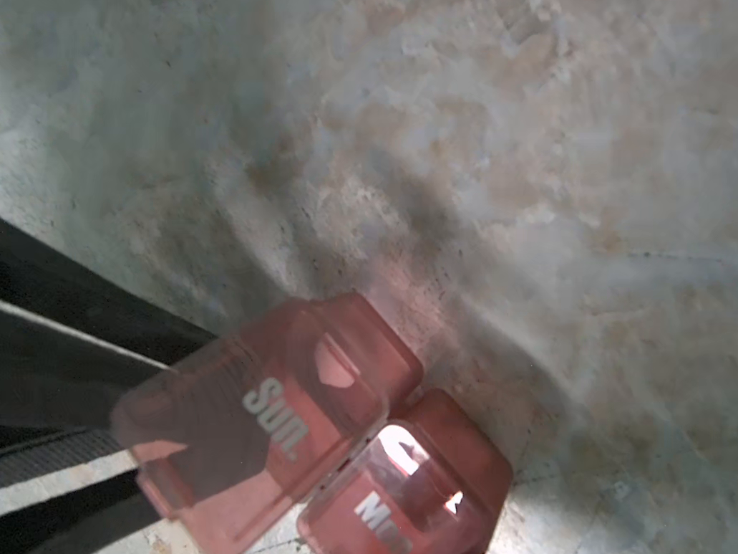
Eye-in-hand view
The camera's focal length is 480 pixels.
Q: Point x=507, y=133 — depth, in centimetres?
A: Roughly 10.0 centimetres.
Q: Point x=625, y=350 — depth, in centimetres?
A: Roughly 9.4 centimetres.
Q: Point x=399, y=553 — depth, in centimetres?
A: Roughly 8.5 centimetres.
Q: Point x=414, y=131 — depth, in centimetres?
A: Roughly 10.8 centimetres.
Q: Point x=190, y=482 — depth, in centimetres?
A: Roughly 7.4 centimetres.
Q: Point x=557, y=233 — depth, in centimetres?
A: Roughly 9.8 centimetres.
